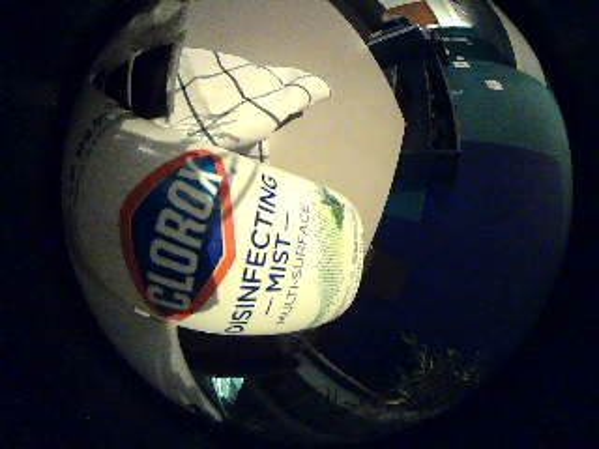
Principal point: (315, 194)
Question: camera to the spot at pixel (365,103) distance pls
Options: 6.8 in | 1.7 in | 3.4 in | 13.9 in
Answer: 13.9 in

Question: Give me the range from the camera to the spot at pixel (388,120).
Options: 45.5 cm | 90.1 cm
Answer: 45.5 cm

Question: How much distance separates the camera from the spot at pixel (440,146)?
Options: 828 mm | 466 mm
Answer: 828 mm

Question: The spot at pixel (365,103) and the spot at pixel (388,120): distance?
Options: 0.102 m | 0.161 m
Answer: 0.161 m

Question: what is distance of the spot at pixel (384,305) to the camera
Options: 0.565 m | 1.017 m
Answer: 1.017 m

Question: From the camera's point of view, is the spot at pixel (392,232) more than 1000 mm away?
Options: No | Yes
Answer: Yes

